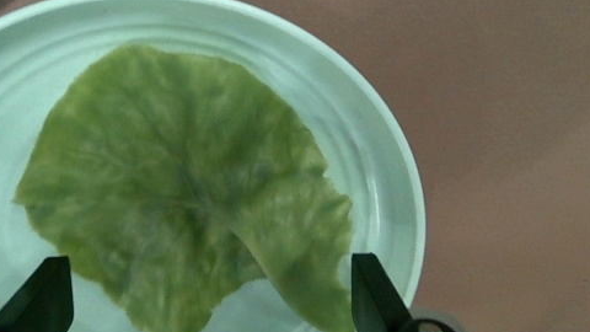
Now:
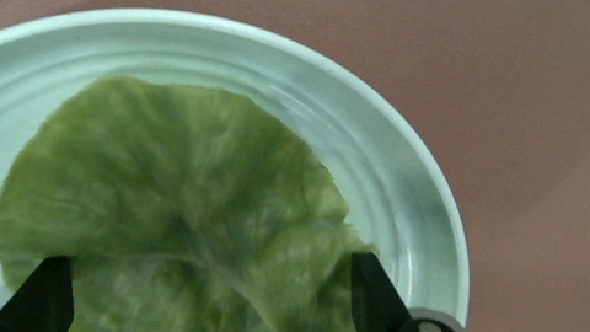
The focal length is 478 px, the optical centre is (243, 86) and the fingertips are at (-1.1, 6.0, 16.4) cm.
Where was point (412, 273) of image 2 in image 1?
[380, 226]
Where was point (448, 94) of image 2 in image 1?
[416, 73]
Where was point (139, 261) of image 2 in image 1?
[147, 205]
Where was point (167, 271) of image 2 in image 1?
[171, 215]
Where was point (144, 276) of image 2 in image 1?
[151, 218]
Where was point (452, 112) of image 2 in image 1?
[420, 89]
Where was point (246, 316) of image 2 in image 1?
[238, 258]
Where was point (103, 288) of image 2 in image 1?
[115, 227]
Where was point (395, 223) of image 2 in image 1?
[366, 181]
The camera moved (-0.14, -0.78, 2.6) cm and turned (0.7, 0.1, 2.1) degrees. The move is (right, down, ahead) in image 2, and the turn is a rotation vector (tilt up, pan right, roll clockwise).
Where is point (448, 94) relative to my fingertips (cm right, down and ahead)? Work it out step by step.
Match in image 1: (416, 73)
Lens distortion: small
Without the rotation = (416, 73) rotated by (-0.7, -0.1, -2.1) degrees = (415, 73)
Parallax in x = 415 − 448 = -33 px
Pixels from centre = 415 − 243 = 172 px
Depth = (focal length × move right − pixels from centre × move ahead) / parallax = (478 × (-0.14) − 172 × 2.6) / (-33) = (-66.92 − 447.2) / (-33) = -514.12 / (-33) = 15.6 cm
Right of the camera = (x − centre x) × depth / focal length = (448 − 243) × 15.6 / 478 = 6.7 cm
Down from the camera = (y − centre y) × depth / focal length = (94 − 86) × 15.6 / 478 = 0.3 cm
Offset = (right, down, depth) − fingertips = (6.7, 0.3, 15.6) − (-1.1, 6.0, 16.4) = (7.8, -5.7, -0.8) cm
Between the fingers? no
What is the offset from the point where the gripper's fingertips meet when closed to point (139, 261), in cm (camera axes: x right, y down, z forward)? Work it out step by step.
Match in image 1: (147, 205)
Lens distortion: small
Without the rotation = (147, 205) rotated by (-0.7, -0.1, -2.1) degrees = (150, 215)
Parallax in y = 215 − 261 = -46 px
Pixels from centre = 215 − 86 = 129 px
Depth = (focal length × move down − pixels from centre × move ahead) / parallax = (478 × (-0.78) − 129 × 2.6) / (-46) = (-372.84 − 335.4) / (-46) = -708.24 / (-46) = 15.4 cm
Right of the camera = (x − centre x) × depth / focal length = (139 − 243) × 15.4 / 478 = -3.4 cm
Down from the camera = (y − centre y) × depth / focal length = (261 − 86) × 15.4 / 478 = 5.6 cm
Offset = (right, down, depth) − fingertips = (-3.4, 5.6, 15.4) − (-1.1, 6.0, 16.4) = (-2.3, -0.4, -1.0) cm
Between the fingers? maybe
